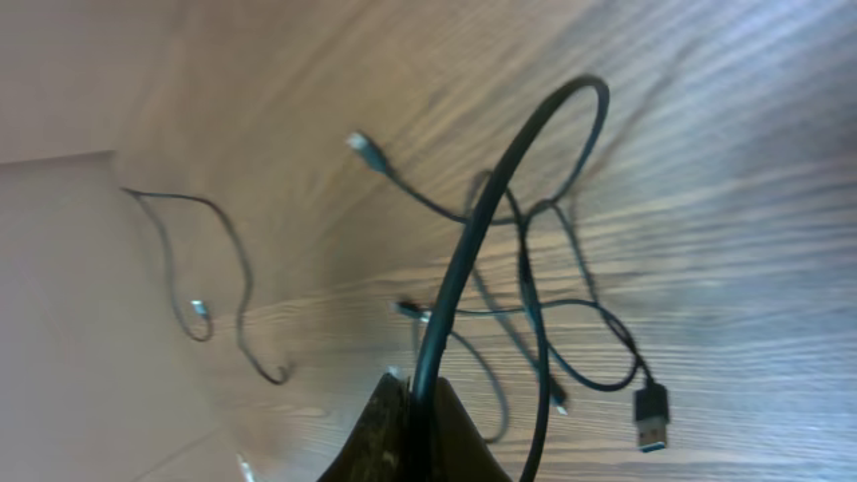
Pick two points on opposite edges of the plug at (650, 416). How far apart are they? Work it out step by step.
Real size ~ 2.1 cm
Endpoints: (635, 416), (668, 416)
Size in pixels = 668 - 635 = 33 px
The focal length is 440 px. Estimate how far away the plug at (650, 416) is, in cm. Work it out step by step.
Distance = focal length * real size / size in pixels = 440 * 2.1 / 33 = 28.0 cm
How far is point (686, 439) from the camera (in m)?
0.278
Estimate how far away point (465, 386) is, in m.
0.398
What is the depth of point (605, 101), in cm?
24.6
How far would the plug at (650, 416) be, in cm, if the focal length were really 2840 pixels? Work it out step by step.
Distance = focal length * real size / size in pixels = 2840 * 2.1 / 33 = 180.7 cm
